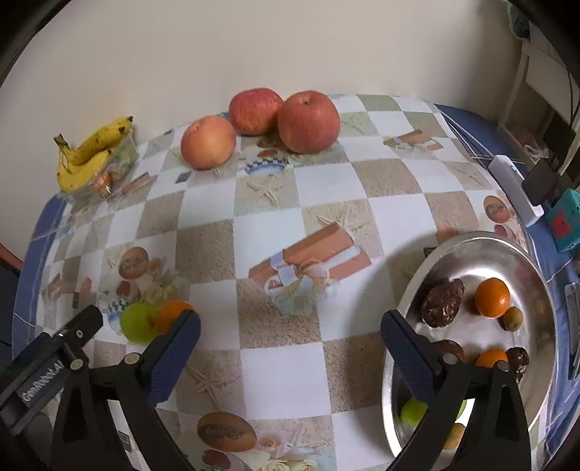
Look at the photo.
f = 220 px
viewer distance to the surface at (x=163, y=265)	0.202 m.
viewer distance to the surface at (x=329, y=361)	0.152 m.
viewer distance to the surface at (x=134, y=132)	0.317 m.
